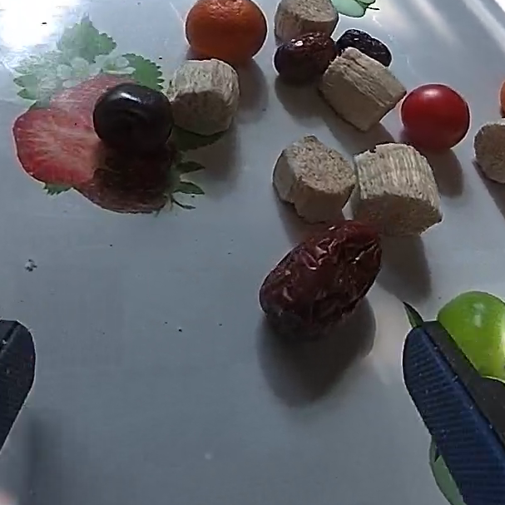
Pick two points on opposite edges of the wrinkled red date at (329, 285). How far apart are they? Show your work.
True span ≈ 2.5 cm
Endpoints: (298, 243), (350, 314)
Apparent span = sqrt((350 - 298)^2 + (314 - 243)^2) = 88 px
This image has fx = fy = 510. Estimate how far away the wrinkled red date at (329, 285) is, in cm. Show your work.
Distance from the camera = focal length * true span / apparent span = 510 * 2.5 / 88 = 14.5 cm
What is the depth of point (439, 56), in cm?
26.6
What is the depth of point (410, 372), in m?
0.107
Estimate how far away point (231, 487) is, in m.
0.117
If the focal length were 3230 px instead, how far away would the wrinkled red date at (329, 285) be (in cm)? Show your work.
Distance from the camera = focal length * true span / apparent span = 3230 * 2.5 / 88 = 91.8 cm
